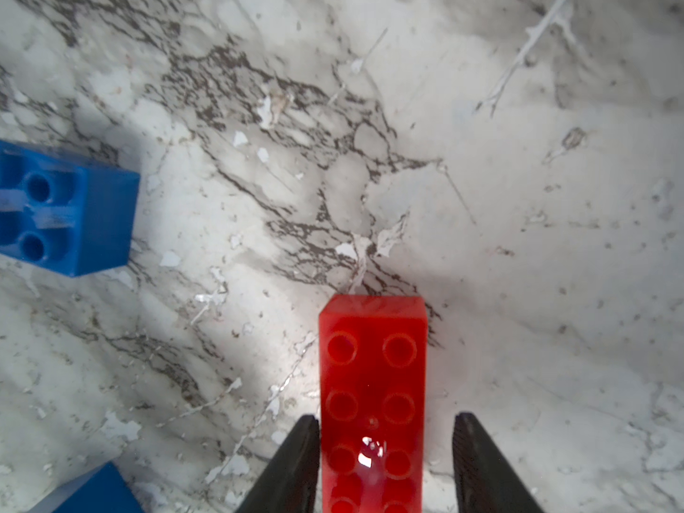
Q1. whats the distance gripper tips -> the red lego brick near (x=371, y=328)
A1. 0.033 m

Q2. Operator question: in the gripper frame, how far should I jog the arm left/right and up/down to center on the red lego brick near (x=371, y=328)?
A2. left 0.003 m and up 0.032 m

